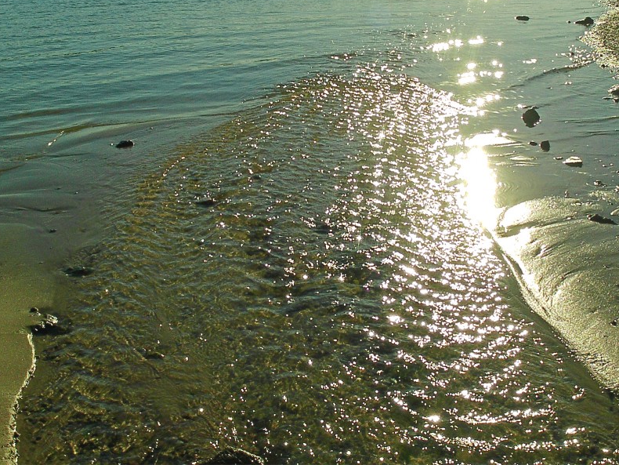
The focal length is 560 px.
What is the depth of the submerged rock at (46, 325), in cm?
456.6
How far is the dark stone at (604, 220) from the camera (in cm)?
582.4
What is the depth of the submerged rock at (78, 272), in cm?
535.2
